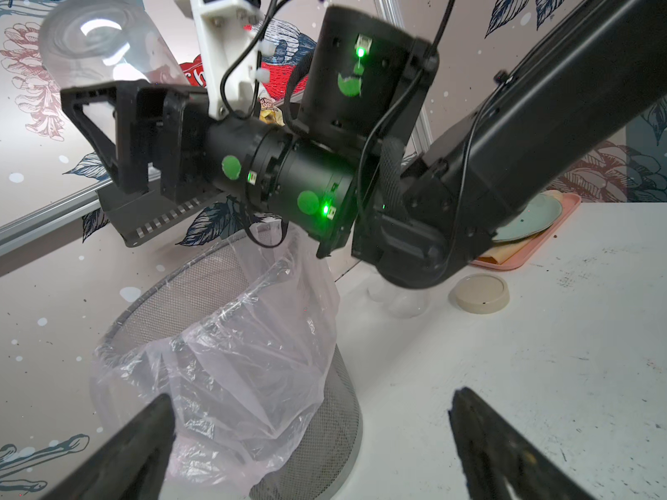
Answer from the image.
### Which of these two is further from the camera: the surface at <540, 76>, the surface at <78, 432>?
the surface at <78, 432>

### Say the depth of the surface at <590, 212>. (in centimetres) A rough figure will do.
60 cm

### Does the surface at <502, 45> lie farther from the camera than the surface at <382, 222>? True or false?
true

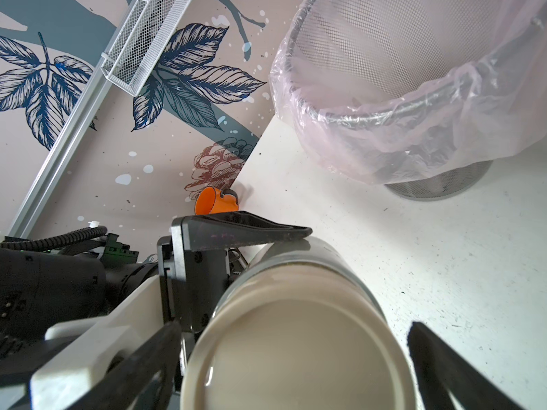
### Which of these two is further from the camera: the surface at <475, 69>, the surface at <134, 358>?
the surface at <475, 69>

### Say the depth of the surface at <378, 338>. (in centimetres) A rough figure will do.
8 cm

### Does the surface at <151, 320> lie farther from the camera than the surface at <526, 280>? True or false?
false

